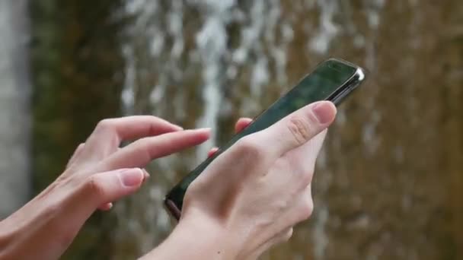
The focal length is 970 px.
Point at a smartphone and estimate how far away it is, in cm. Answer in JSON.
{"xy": [296, 98], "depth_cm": 59.5}
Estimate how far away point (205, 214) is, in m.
0.51
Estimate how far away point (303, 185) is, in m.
0.53
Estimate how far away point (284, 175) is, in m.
0.52
